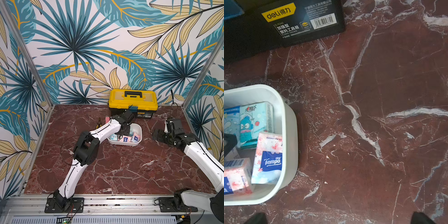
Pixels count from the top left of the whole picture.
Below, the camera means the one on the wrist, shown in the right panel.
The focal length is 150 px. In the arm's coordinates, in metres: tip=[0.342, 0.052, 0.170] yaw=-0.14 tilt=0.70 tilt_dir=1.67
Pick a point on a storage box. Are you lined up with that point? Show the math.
Storage box: pixel (290, 145)
Spot straight below the gripper: (358, 188)
Offset right in the image ≈ -0.096 m
Offset up in the image ≈ 0.061 m
Image right, in the arm's axes = (cos(yaw), sin(yaw)) = (cos(-0.14), sin(-0.14)) = (0.990, -0.140)
Image up, in the arm's axes = (-sin(yaw), cos(yaw)) = (0.140, 0.990)
Move = offset right × image right + offset up × image up = -0.096 × (0.990, -0.140) + 0.061 × (0.140, 0.990) = (-0.086, 0.074) m
New position = tip + move = (0.342, 0.052) + (-0.086, 0.074) = (0.256, 0.126) m
Length of the move = √((-0.086)² + 0.074²) = 0.113 m
Lined up (within 0.02 m)? 0.113 ≥ 0.02, so no
